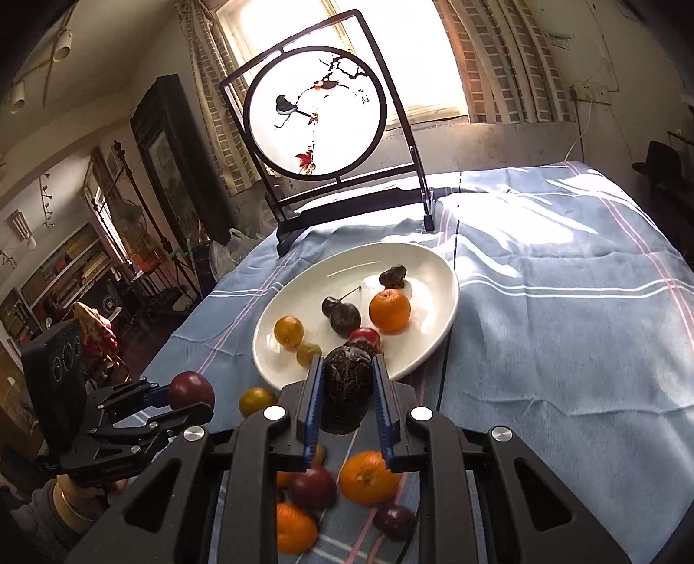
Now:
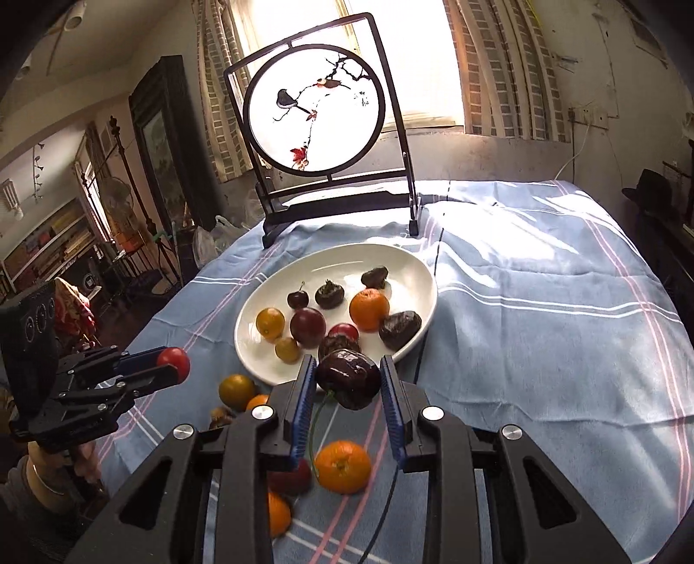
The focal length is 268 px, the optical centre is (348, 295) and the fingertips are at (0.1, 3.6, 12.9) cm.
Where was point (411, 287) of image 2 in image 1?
[431, 284]
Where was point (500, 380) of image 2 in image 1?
[530, 375]
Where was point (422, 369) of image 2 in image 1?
[449, 369]
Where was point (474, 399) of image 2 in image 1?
[504, 398]
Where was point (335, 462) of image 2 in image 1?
[361, 475]
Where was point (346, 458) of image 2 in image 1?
[372, 471]
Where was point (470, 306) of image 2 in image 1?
[494, 299]
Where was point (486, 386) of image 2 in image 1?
[517, 383]
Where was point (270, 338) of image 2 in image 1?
[290, 347]
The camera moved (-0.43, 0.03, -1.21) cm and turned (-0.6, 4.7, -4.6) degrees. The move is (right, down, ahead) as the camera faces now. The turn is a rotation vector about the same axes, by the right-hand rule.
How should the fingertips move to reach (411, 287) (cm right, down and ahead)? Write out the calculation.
Match in image 1: (431, 284)
Lens distortion: small
Corrected for the turn = (431, 284) rotated by (0.6, -4.7, 4.6) degrees = (408, 287)
Disparity in x = 408 - 411 = -3 px, too small to triangulate
Estimated depth ≈ 33.5 cm
Right of the camera = (x - centre x) × depth / focal length = (411 - 348) × 33.5 / 268 = 7.9 cm
Down from the camera = (y - centre y) × depth / focal length = (287 - 295) × 33.5 / 268 = -1.0 cm
From the fingertips = (right, down, depth) - fingertips = (7.9, -1.0, 33.5) - (0.1, 3.6, 12.9) = (7.8, -4.6, 20.6) cm
Would closing now pinch that exact spot? no
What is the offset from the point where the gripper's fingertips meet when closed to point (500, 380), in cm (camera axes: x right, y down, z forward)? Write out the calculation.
Match in image 1: (530, 375)
Lens distortion: too large to triangulate
Estimated depth ≈ 19.8 cm
Right of the camera ≈ 13.2 cm
Down from the camera ≈ 7.4 cm
From the fingertips = (right, down, depth) - fingertips = (13.2, 7.4, 19.8) - (0.1, 3.6, 12.9) = (13.1, 3.8, 6.9) cm
Would closing now pinch that exact spot? no
